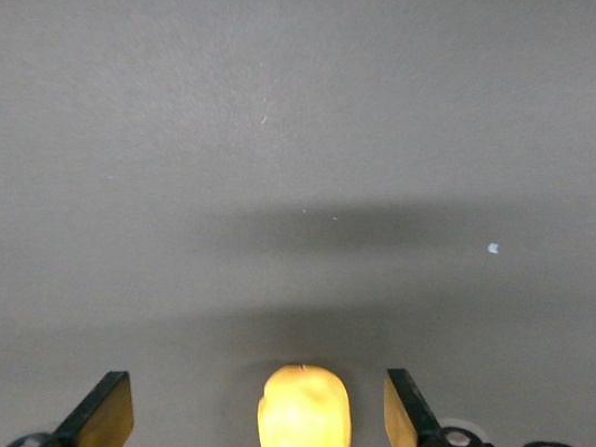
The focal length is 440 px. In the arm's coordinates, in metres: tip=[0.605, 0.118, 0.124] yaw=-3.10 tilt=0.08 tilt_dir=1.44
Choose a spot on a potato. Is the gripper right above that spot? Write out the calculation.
Potato: at (306, 431)
Going straight down, the gripper lands at: (273, 299)
Gap right in the image ≈ 0.019 m
Gap up in the image ≈ -0.063 m
Image right, in the arm's axes = (cos(yaw), sin(yaw)) = (cos(-3.10), sin(-3.10)) = (-0.999, -0.042)
Image up, in the arm's axes = (-sin(yaw), cos(yaw)) = (0.042, -0.999)
Move = gap right * image right + gap up * image up = 0.019 * (-0.999, -0.042) + (-0.063) * (0.042, -0.999) = (-0.022, 0.062) m
New position = tip + move = (0.605, 0.118) + (-0.022, 0.062) = (0.583, 0.180) m
Length of the move = sqrt((-0.022)^2 + 0.062^2) = 0.066 m
Lined up (within 0.02 m)? 0.066 >= 0.02, so no
